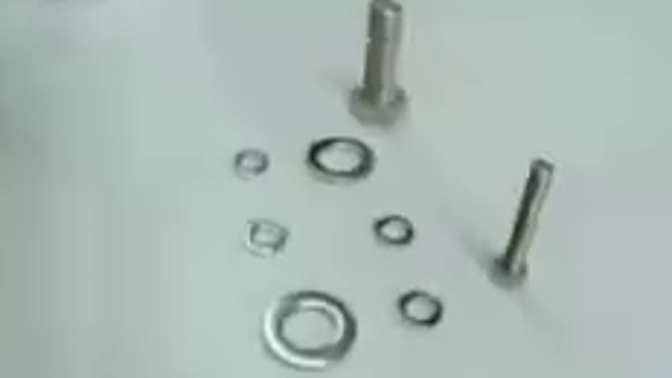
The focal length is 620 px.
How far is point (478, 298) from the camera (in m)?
0.219
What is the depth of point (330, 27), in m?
0.368
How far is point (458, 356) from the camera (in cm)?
20.1
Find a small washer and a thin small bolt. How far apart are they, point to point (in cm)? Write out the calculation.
Small washer: at (318, 347), depth: about 20.5 cm
Thin small bolt: at (513, 263), depth: about 22.6 cm
Gap across the image: about 7.9 cm
Depth gap = 22.6 - 20.5 = 2.1 cm
Distance = sqrt(gap across the image^2 + depth gap^2) = sqrt(7.9^2 + 2.1^2) = 8.2 cm
